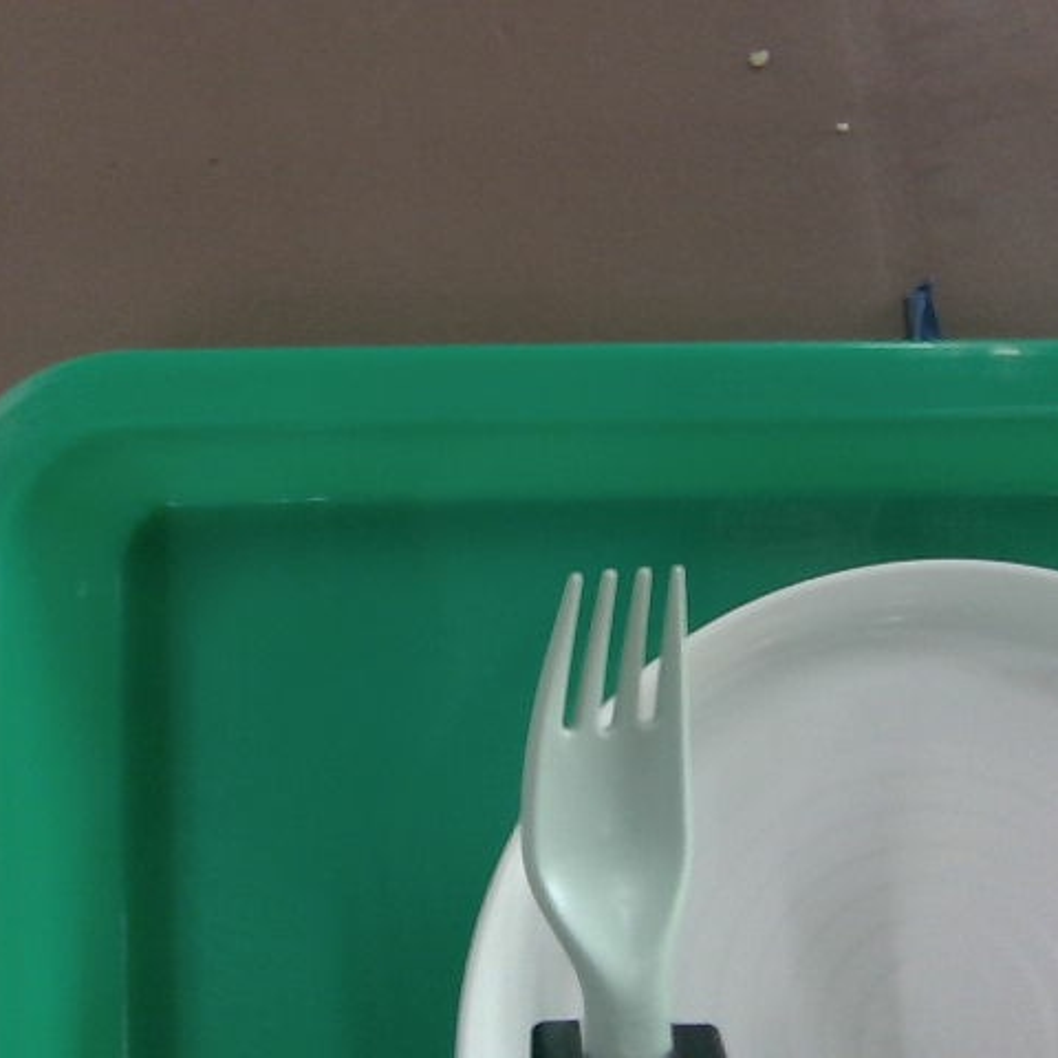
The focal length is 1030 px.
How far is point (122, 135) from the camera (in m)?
0.216
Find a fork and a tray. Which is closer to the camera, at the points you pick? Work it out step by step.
Fork: pixel (609, 792), depth: about 14.8 cm
Tray: pixel (23, 662), depth: about 17.5 cm
Compare the depths: 14.8 < 17.5
Closer to the camera: fork
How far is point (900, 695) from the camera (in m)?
0.203
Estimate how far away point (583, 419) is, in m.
0.184
